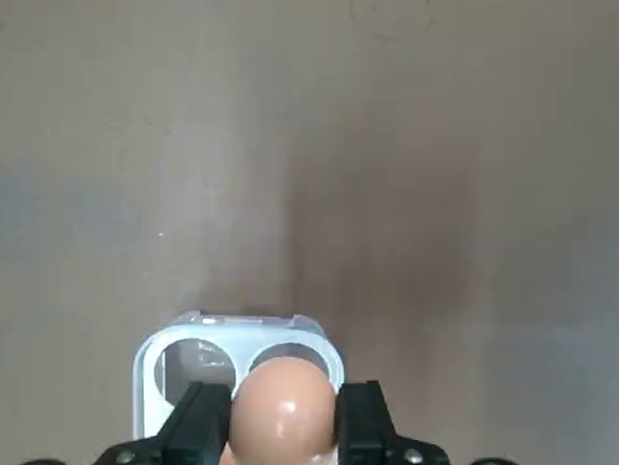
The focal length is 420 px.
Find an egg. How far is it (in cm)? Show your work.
Pixel: (281, 424)
Opposite edges: (230, 425), (332, 425)
Apparent size = 332 - 230 = 102 px
True size: about 3.1 cm
Distance from the camera = focal length * true size / apparent size = 420 * 3.1 / 102 = 12.8 cm
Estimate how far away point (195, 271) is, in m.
0.226
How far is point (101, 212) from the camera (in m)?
0.218
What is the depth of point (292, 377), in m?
0.130
